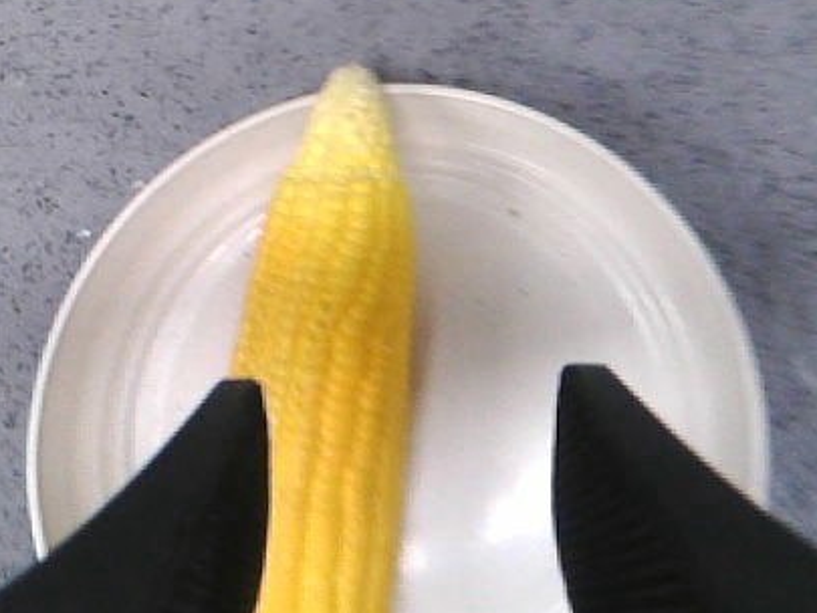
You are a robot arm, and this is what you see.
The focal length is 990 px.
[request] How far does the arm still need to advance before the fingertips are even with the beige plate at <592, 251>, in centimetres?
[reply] 15.2 centimetres
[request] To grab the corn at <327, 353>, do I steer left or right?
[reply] left
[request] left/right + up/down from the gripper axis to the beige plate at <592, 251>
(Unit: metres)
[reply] right by 0.053 metres, then down by 0.044 metres
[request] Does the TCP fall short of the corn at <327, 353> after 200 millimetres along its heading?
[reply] no
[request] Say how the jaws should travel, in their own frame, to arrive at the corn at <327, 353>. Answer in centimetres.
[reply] left by 1.9 centimetres, then down by 5.1 centimetres, then forward by 10.9 centimetres
